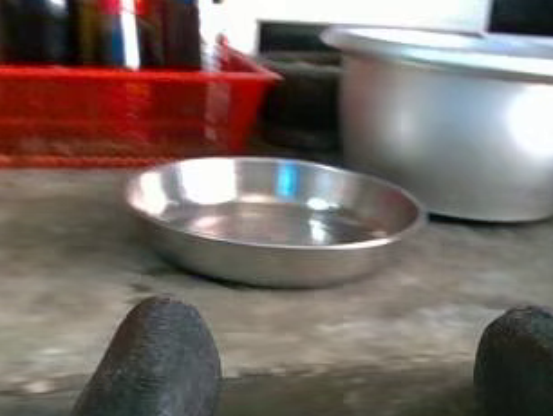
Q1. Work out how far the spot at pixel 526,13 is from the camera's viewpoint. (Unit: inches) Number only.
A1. 36.6

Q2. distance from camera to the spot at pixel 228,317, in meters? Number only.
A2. 0.375

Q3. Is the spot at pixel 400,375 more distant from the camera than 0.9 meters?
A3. no

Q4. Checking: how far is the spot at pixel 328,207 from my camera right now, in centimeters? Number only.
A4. 52.9

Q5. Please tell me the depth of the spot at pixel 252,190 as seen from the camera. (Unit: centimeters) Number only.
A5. 54.4

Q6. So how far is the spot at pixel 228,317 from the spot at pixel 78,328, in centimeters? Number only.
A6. 7.5

